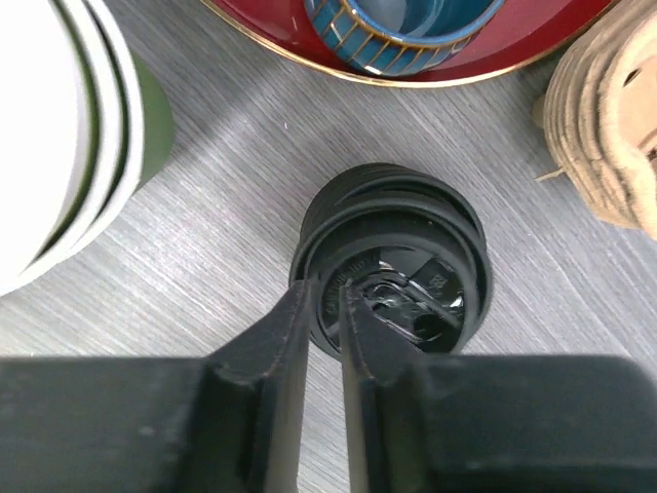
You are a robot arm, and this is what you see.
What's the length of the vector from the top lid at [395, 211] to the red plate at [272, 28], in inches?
About 4.3 inches apart.
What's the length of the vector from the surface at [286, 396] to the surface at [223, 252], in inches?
About 6.2 inches apart.
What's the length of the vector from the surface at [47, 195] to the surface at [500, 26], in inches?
About 8.9 inches apart.
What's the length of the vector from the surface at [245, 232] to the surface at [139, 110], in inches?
About 4.9 inches apart.
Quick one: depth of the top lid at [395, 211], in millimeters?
161 millimeters, roughly.
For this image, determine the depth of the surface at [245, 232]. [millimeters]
That's 220 millimeters.
